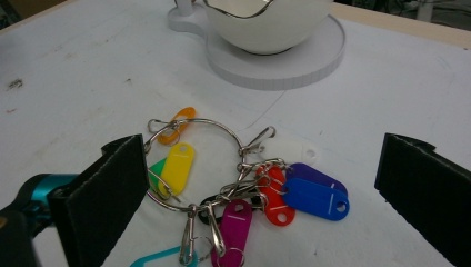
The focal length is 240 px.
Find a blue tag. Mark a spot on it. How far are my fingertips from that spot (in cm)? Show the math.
Where the fingertips would meet: at (254, 147), depth ≈ 11.2 cm
Blue tag: at (311, 197), depth ≈ 17.0 cm
Ahead = object depth - fingertip depth = 17.0 - 11.2 = 5.8 cm
Right of the fingertips ≈ 4.5 cm
Down from the fingertips ≈ 3.9 cm
Total distance = sqrt(ahead^2 + right^2 + down^2) = sqrt(5.8^2 + 4.5^2 + 3.9^2) = 8.3 cm
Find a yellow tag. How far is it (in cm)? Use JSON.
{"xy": [176, 171], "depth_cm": 19.6}
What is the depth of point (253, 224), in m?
0.172
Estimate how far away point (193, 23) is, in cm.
33.1
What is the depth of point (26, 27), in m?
0.414
